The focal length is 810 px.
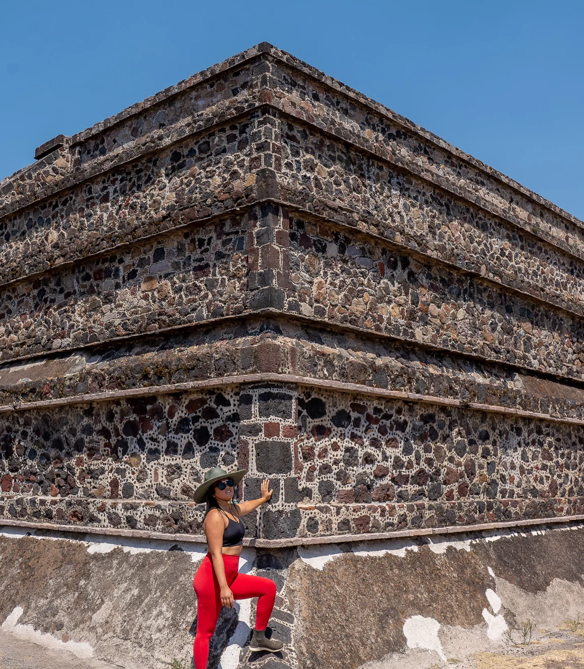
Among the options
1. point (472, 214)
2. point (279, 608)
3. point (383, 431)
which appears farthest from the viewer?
point (472, 214)

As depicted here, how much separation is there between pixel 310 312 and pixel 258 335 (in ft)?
2.57

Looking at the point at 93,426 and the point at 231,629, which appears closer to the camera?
the point at 231,629

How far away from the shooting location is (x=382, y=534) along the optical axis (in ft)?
25.9

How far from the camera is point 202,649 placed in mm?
6118

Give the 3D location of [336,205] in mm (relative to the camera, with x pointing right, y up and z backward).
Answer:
(442, 1306, -8297)

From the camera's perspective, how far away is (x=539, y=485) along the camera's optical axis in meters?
11.1

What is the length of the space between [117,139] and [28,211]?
7.03ft

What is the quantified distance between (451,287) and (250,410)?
4183 millimetres

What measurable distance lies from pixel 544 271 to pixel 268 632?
927 centimetres

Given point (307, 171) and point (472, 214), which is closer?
point (307, 171)

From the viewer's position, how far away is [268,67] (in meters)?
8.48

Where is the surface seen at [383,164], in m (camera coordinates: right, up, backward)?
(1.09, 2.04, -9.85)

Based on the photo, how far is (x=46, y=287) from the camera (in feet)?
34.6

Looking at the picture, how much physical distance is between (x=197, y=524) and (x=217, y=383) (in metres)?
1.37

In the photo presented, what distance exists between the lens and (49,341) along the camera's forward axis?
10351 millimetres

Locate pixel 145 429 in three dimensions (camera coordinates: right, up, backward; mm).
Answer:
(-1494, -971, -8177)

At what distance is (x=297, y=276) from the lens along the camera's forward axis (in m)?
7.93

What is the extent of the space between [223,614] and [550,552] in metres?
5.35

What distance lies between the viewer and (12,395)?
9.75 metres

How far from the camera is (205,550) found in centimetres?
728

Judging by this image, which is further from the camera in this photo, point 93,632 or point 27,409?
point 27,409

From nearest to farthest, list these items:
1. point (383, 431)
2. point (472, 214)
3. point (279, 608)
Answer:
1. point (279, 608)
2. point (383, 431)
3. point (472, 214)
